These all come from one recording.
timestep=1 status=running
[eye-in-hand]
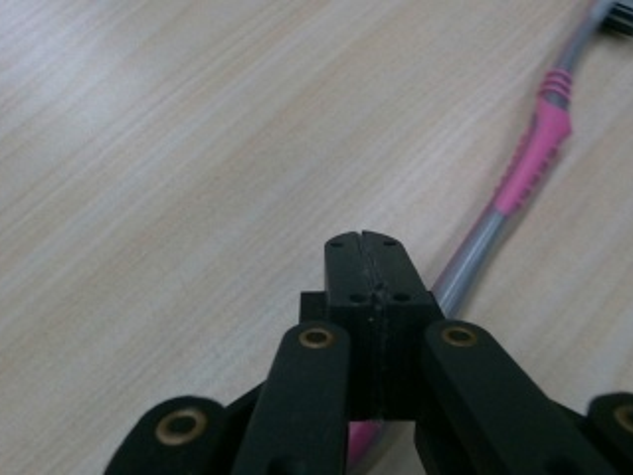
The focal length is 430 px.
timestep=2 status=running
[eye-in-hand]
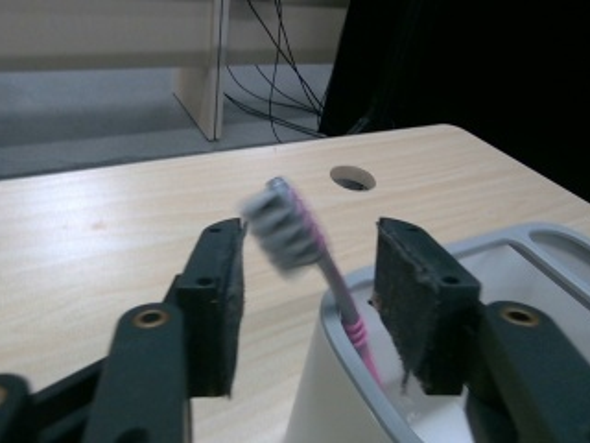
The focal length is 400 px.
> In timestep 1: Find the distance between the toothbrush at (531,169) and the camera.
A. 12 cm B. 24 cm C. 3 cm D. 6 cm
A.
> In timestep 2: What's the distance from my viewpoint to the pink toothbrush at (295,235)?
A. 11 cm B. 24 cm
A.
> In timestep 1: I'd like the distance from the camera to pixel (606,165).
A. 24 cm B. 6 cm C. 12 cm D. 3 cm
C.
